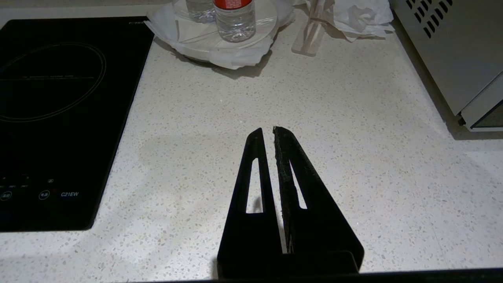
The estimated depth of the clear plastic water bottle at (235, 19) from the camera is 38.7 cm.
